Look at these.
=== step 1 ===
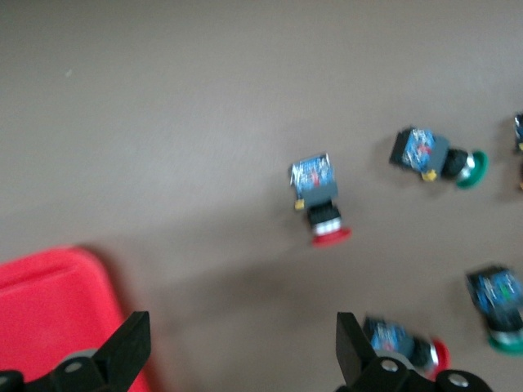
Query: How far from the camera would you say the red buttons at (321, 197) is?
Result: Approx. 11.2 in
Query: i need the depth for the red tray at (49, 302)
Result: Approx. 11.4 in
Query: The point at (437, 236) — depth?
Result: Approx. 12.6 in
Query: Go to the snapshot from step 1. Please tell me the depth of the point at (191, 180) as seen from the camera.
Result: Approx. 11.7 in
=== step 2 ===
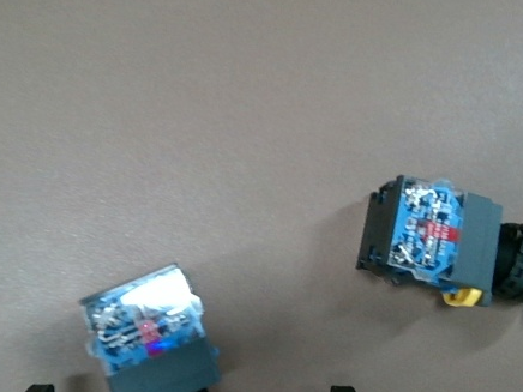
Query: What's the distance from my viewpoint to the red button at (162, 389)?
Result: Approx. 5.6 in
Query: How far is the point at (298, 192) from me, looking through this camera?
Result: Approx. 7.5 in
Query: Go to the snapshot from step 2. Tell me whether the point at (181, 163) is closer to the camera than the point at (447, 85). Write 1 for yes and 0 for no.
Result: 1
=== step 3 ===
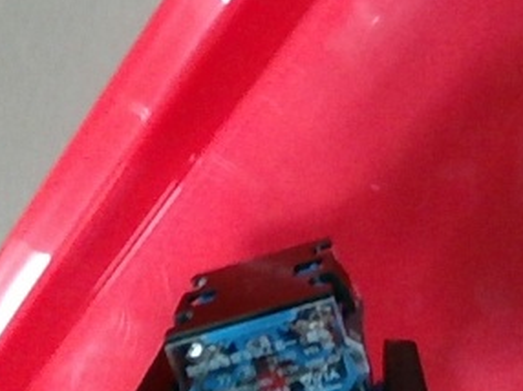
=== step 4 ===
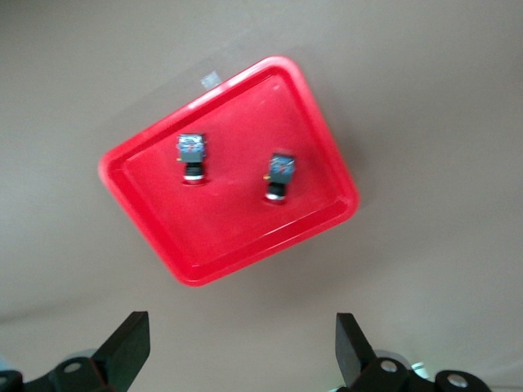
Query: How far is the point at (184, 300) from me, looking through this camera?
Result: Approx. 23.2 in
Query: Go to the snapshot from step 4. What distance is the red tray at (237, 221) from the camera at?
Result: Approx. 20.8 in
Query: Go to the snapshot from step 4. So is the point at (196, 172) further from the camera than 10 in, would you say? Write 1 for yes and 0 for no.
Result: 1
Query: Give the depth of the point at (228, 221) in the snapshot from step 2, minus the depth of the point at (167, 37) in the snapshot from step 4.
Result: -9.8 in
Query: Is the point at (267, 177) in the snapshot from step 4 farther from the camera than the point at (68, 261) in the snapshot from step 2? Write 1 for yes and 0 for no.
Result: 1
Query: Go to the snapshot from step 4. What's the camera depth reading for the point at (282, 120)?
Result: Approx. 18.3 in
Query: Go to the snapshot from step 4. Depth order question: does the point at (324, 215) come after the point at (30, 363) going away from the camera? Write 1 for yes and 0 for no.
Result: 0
